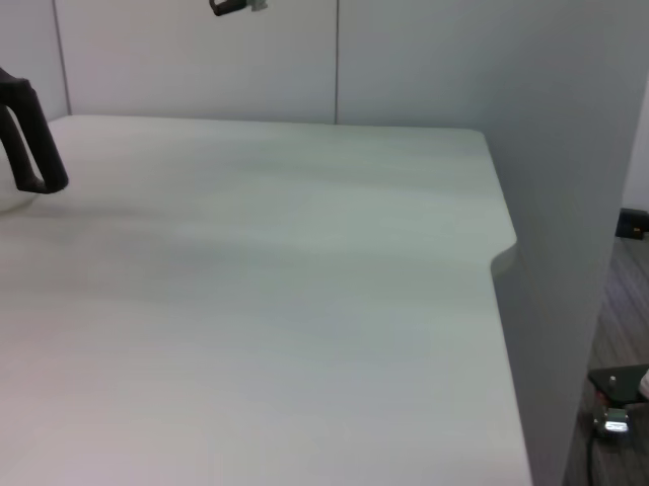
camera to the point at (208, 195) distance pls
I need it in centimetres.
The depth is 57.2 cm.
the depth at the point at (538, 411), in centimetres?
I'd say 98.5 cm.
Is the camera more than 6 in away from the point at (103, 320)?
Yes
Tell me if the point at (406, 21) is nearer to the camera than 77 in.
Yes
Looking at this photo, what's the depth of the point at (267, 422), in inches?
It's roughly 10.9 in from the lens.
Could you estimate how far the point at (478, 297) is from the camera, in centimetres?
I'd say 38.7 cm.
